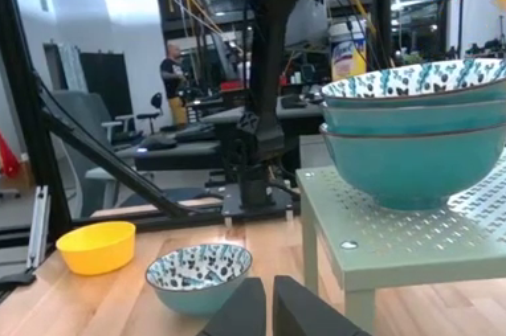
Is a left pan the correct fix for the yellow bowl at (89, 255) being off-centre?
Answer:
Yes.
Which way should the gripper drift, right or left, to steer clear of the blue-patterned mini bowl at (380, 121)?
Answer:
Left.
